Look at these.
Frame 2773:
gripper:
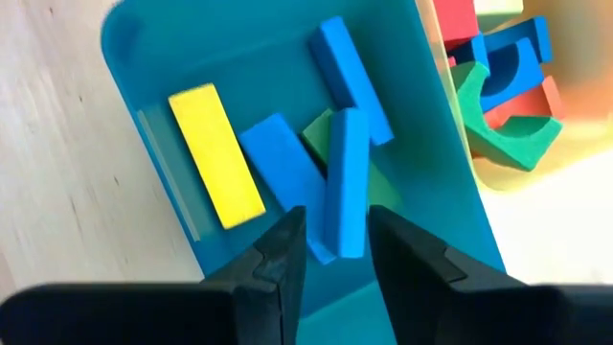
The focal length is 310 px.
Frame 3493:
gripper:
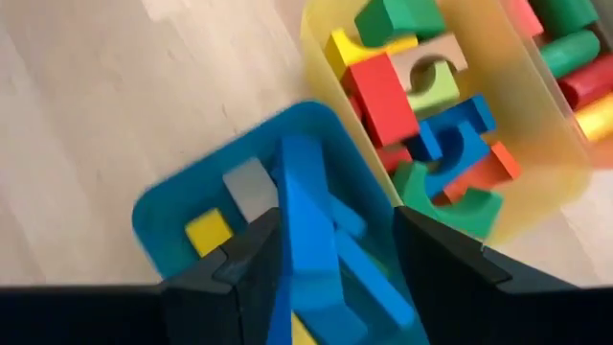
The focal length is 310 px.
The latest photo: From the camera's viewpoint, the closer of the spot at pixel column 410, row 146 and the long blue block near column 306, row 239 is the long blue block near column 306, row 239.
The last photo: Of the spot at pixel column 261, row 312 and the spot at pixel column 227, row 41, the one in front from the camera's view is the spot at pixel column 261, row 312.
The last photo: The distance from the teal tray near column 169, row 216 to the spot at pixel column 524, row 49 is 9.9in.
